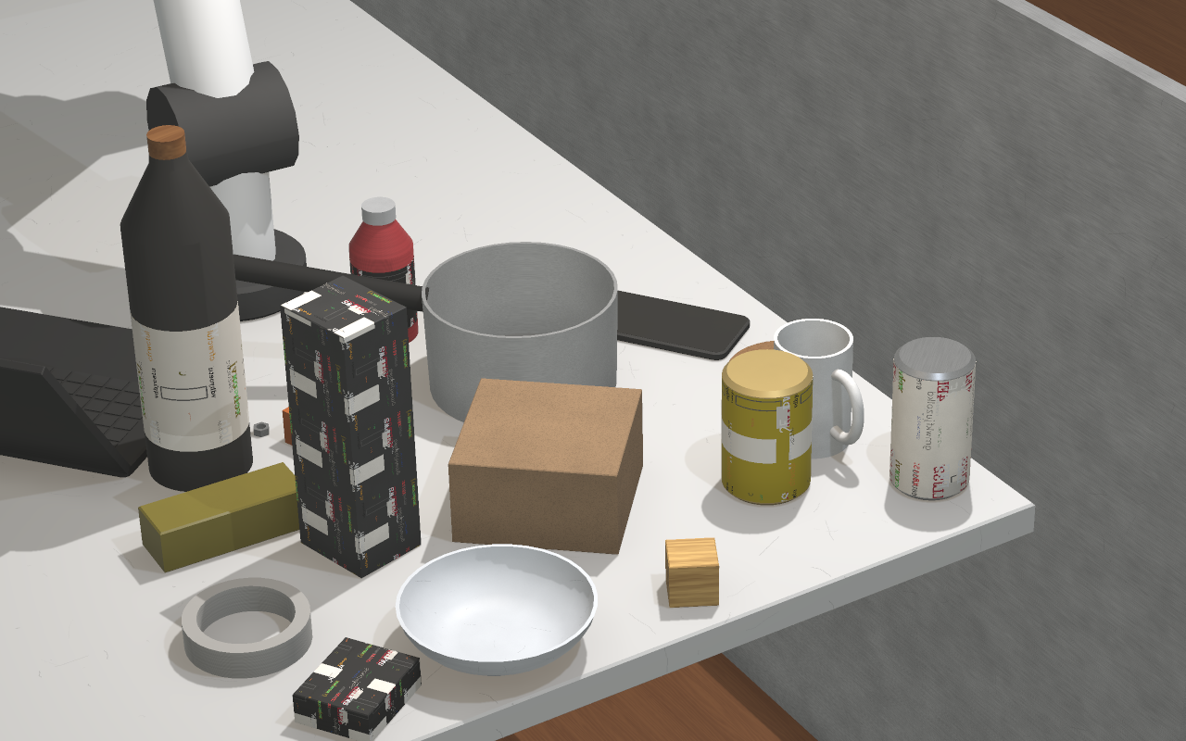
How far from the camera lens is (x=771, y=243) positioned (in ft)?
9.849

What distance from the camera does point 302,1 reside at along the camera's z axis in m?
3.299

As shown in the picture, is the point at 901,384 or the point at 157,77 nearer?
the point at 901,384

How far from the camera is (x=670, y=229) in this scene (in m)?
3.182

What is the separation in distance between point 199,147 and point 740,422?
0.572 meters

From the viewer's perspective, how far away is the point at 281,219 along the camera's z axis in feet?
9.342

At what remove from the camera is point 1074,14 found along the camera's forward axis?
4875mm

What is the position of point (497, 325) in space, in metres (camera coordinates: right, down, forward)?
(-0.086, -0.041, 2.633)

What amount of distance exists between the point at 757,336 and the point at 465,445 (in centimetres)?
39.4

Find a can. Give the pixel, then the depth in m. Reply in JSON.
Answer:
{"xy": [766, 426], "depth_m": 2.355}

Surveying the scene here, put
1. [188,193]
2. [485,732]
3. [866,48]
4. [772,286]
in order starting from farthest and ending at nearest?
[772,286], [866,48], [188,193], [485,732]

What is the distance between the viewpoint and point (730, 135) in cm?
301.1

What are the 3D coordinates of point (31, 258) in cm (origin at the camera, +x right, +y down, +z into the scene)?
(-53.6, -10.7, 279.0)

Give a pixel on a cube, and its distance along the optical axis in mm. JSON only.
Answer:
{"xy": [692, 572], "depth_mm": 2261}

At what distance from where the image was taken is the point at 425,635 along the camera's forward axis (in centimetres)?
223.3

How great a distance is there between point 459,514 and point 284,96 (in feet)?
1.584

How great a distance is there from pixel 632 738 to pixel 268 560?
0.973m

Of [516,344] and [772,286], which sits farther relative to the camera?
[772,286]

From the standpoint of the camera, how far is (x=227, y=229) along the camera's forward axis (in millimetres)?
2347
